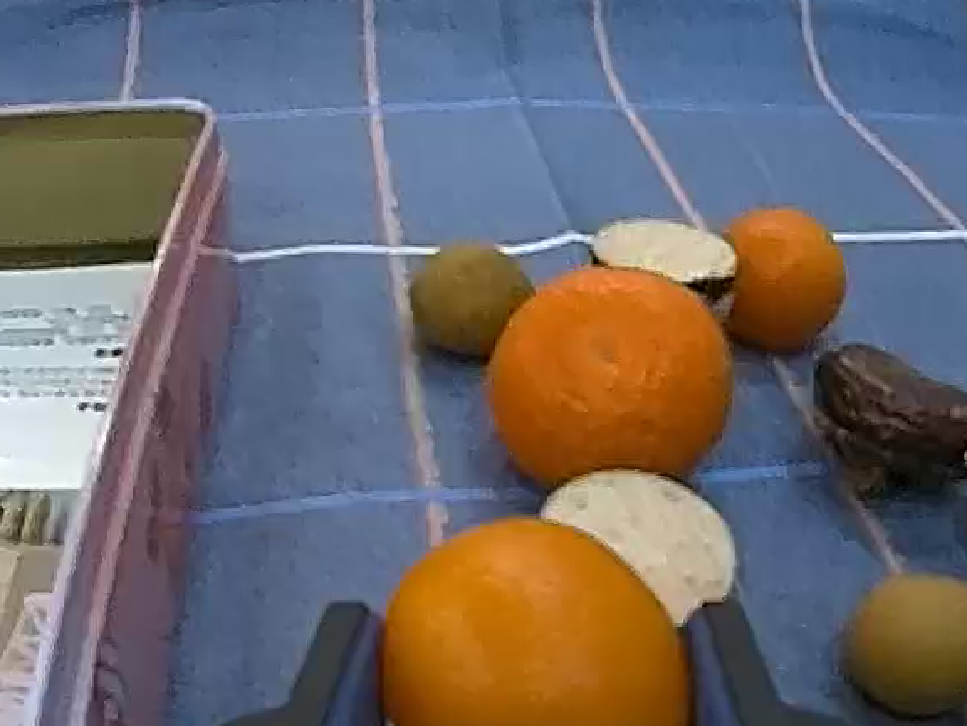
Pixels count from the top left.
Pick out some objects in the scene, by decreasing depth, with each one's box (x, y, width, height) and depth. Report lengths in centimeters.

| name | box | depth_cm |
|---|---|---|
| green round fruit | [408, 242, 126, 118] | 22.7 |
| white round slice | [591, 218, 148, 95] | 22.3 |
| white round slice | [541, 469, 196, 156] | 15.9 |

